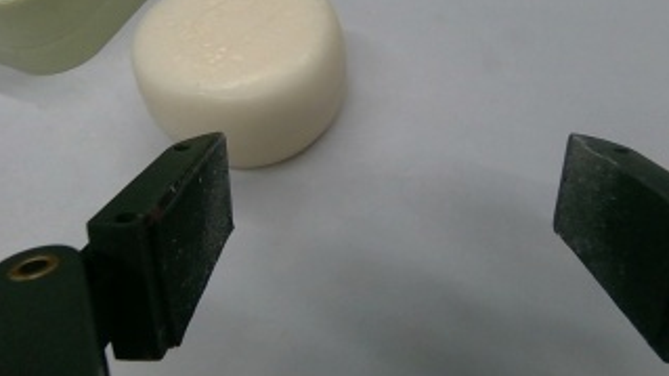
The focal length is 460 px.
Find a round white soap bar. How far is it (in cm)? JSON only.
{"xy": [238, 40], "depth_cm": 13.3}
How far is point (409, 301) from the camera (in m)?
0.126
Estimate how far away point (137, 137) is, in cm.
16.0
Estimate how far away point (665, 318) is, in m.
0.069
